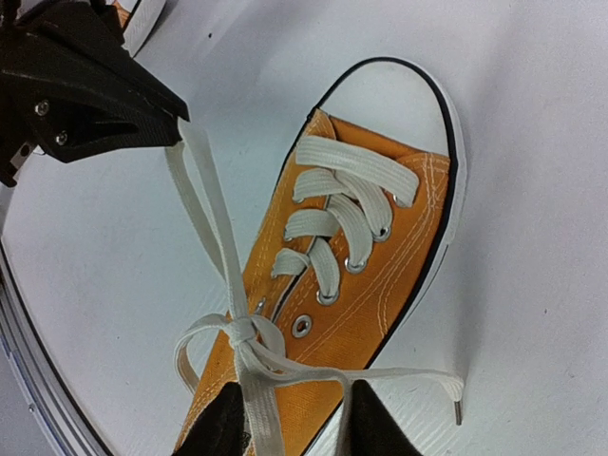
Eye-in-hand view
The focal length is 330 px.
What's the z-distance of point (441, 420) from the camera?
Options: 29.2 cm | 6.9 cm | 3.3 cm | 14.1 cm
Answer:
14.1 cm
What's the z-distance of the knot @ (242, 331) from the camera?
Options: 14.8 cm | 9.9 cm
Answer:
9.9 cm
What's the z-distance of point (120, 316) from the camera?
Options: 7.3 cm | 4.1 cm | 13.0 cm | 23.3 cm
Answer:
23.3 cm
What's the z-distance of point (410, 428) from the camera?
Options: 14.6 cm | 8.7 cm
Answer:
14.6 cm
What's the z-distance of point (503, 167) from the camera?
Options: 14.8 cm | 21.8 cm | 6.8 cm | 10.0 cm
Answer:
14.8 cm
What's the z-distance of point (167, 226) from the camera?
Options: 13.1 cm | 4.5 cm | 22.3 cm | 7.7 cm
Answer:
22.3 cm
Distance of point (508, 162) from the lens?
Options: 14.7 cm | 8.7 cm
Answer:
14.7 cm
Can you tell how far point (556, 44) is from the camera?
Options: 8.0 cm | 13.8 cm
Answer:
13.8 cm
